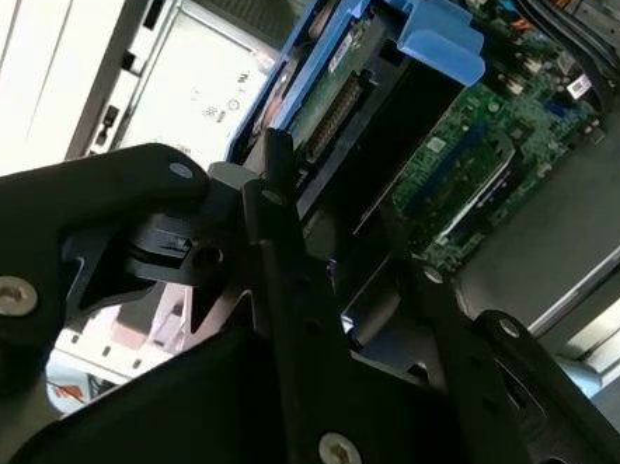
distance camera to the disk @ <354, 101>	12.9 centimeters
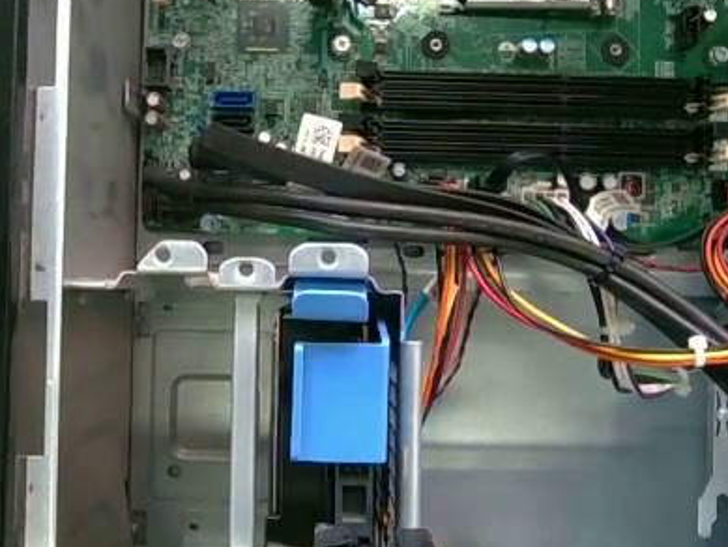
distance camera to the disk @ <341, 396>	16.4 centimeters
